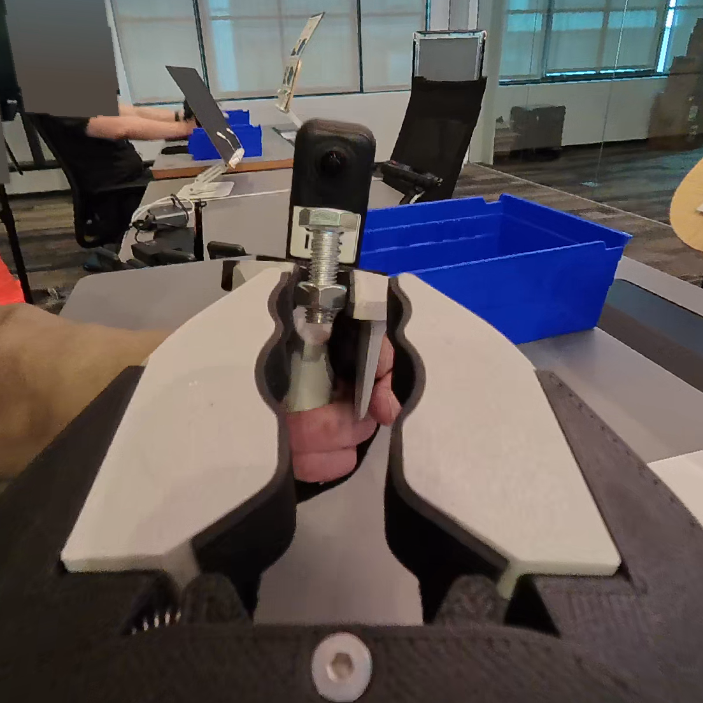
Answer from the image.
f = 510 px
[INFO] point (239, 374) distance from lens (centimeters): 9.3
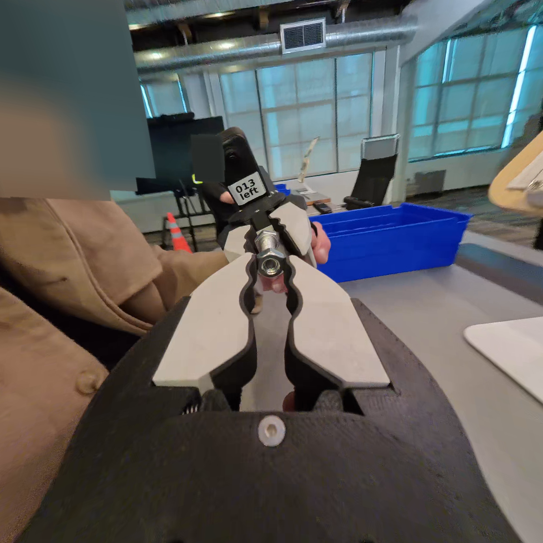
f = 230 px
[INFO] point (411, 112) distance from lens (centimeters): 439.7
